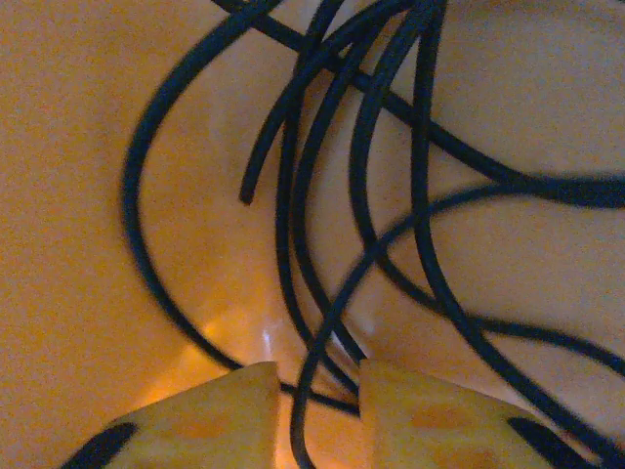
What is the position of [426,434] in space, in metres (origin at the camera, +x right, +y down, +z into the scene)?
(0.018, 0.032, 0.061)

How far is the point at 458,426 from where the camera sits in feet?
0.213

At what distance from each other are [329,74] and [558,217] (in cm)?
5.4

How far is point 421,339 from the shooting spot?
3.76 inches

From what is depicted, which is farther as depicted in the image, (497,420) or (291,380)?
(291,380)

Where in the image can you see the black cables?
(420,147)

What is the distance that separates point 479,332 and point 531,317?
1.1 cm

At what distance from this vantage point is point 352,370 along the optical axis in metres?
0.104

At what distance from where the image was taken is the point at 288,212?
0.093 meters

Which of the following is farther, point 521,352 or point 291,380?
point 291,380

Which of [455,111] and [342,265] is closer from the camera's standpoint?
[455,111]

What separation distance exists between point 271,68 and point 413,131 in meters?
0.034

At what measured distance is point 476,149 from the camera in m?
0.073

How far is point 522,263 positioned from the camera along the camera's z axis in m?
0.078

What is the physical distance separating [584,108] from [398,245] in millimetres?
43

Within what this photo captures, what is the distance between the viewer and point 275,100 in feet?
0.282

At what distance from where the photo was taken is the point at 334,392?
4.26 inches

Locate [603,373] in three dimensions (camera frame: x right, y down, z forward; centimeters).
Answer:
(6.4, 3.1, 8.4)
